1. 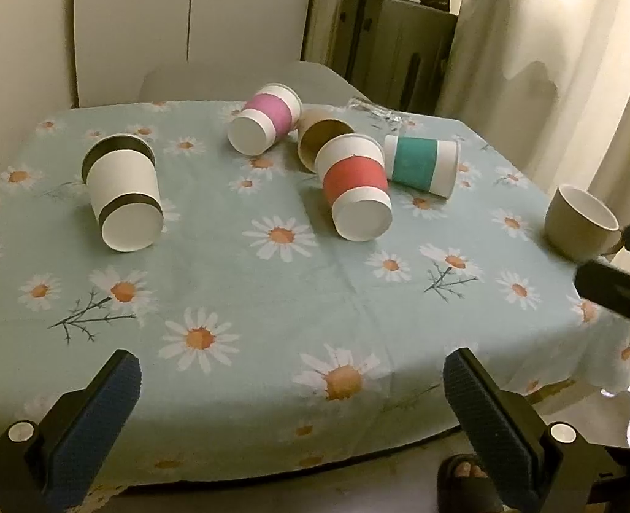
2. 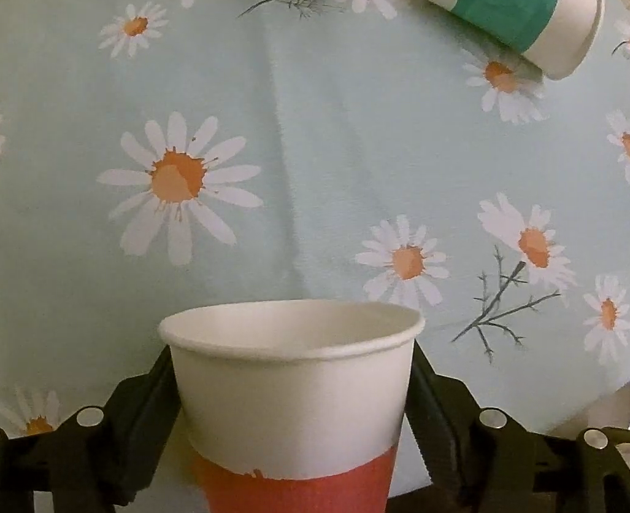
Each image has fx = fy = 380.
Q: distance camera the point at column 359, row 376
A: 0.08m
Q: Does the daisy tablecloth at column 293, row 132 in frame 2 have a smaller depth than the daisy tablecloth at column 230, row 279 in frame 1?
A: yes
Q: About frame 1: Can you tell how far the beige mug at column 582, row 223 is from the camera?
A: 0.37m
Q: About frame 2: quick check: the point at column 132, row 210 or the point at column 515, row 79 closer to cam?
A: the point at column 132, row 210
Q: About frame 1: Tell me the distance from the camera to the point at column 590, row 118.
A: 0.77m
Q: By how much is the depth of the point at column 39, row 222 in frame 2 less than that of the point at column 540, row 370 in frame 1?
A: 0.23m
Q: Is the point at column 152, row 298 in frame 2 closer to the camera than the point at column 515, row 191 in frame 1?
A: yes
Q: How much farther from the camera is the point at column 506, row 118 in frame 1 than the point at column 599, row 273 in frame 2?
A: 0.85m
